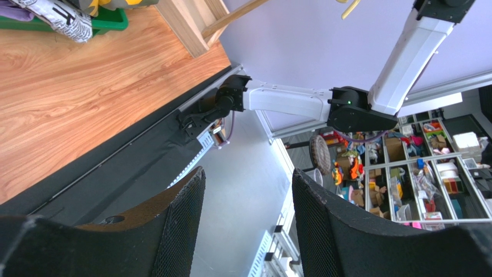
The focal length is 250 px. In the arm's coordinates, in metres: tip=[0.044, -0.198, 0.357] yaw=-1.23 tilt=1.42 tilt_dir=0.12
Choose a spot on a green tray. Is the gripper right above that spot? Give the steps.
Green tray: at (112, 20)
Where the gripper would land: (33, 215)
Offset right in the picture ≈ -0.002 m
Offset up in the picture ≈ 0.332 m
Picture right, in the arm's axes = (cos(yaw), sin(yaw)) = (cos(-1.23), sin(-1.23)) = (0.334, -0.942)
Picture up, in the arm's axes = (-sin(yaw), cos(yaw)) = (0.942, 0.334)
Move = offset right × picture right + offset up × picture up = -0.002 × (0.334, -0.942) + 0.332 × (0.942, 0.334) = (0.312, 0.113) m
New position = tip + move = (0.044, -0.198) + (0.312, 0.113) = (0.356, -0.085) m
Length of the move = √(0.312² + 0.113²) = 0.332 m
Lined up (within 0.02 m)? 0.332 ≥ 0.02, so no
